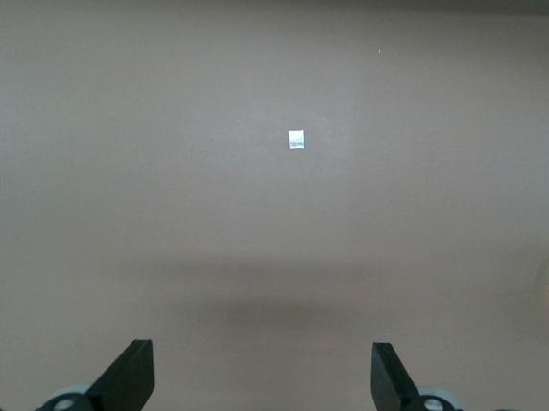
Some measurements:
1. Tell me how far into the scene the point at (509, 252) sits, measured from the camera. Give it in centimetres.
Approximately 60.7 cm
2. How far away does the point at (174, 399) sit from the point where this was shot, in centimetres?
Approximately 62.6 cm
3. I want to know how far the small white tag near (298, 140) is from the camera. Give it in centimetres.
Approximately 60.2 cm
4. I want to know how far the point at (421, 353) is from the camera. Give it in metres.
Approximately 0.617 m
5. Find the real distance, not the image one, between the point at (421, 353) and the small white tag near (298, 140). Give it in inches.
Approximately 16.4 in
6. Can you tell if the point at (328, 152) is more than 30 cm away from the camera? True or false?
True
